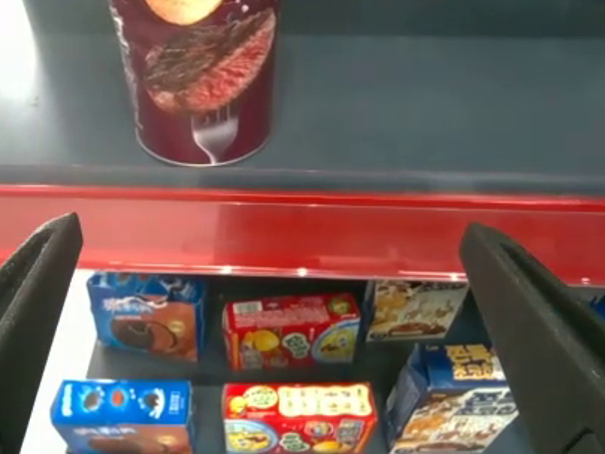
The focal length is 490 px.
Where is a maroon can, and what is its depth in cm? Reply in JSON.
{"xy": [196, 32], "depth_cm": 17.2}
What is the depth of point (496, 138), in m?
0.226
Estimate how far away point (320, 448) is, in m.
0.478
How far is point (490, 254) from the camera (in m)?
0.110
